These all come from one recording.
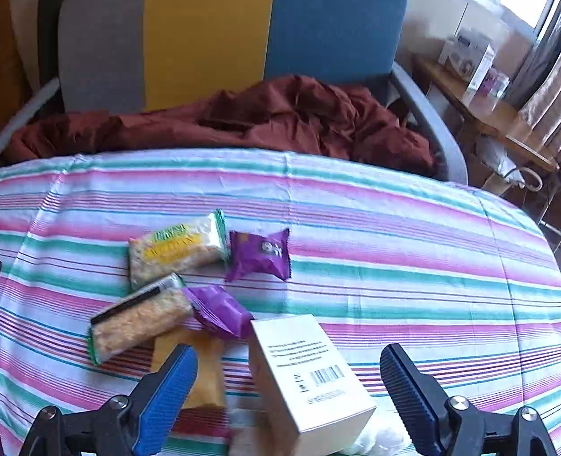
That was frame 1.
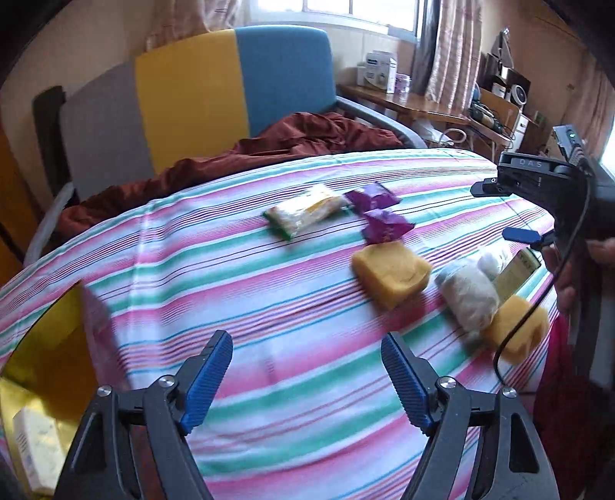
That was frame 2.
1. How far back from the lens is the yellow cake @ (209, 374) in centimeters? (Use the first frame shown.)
I'd say 16.8 cm.
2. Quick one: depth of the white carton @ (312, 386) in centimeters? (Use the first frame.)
12.6 cm, roughly.
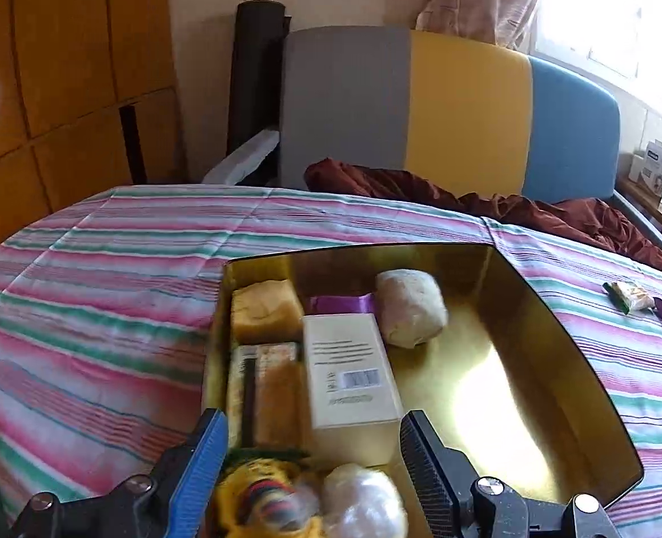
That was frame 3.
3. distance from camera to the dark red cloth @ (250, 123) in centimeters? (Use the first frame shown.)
Around 41.8 cm.
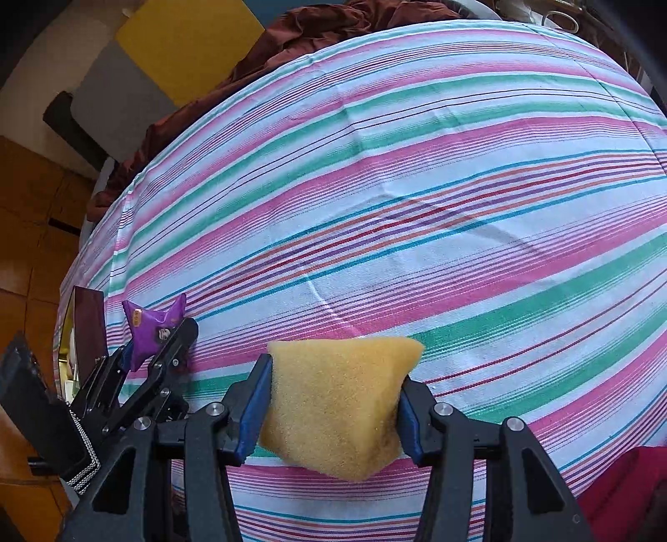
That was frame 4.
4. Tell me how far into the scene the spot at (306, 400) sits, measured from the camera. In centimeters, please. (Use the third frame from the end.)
Approximately 16.1 cm.
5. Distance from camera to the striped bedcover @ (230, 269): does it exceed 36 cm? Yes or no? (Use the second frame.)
No.
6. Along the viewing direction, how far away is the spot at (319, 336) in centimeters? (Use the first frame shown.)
About 16.0 cm from the camera.
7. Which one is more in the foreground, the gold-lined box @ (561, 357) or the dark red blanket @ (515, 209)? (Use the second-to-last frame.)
The gold-lined box is in front.
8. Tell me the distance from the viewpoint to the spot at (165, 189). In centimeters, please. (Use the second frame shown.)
Maybe 33.7 cm.
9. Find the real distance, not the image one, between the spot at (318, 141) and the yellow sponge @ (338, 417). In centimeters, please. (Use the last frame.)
Somewhere around 18.2 cm.
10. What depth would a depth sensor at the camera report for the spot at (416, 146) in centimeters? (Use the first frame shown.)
It's roughly 45.5 cm from the lens.
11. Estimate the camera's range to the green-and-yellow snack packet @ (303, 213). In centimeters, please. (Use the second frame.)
I'd estimate 26.9 cm.
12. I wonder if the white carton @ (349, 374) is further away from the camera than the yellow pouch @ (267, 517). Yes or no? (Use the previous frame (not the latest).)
Yes.
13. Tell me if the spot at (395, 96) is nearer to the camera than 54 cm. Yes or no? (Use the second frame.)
No.
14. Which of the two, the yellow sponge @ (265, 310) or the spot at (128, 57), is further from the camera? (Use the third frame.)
The spot at (128, 57) is further away.
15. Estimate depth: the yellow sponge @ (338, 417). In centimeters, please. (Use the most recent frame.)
Depth: 8.9 cm.
